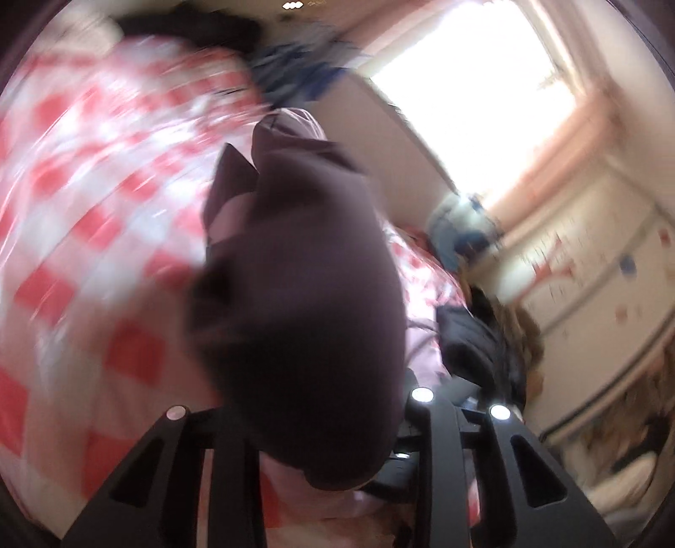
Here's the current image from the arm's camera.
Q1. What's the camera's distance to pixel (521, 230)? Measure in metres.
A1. ~1.318 metres

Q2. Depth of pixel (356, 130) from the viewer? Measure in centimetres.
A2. ~102.7 centimetres

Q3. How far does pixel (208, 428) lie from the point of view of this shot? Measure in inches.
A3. ~2.6 inches

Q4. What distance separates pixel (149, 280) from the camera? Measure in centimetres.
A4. ~21.9 centimetres

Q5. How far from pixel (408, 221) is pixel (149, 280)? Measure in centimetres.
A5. ~133.6 centimetres

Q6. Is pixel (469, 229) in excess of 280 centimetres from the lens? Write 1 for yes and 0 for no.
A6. 0

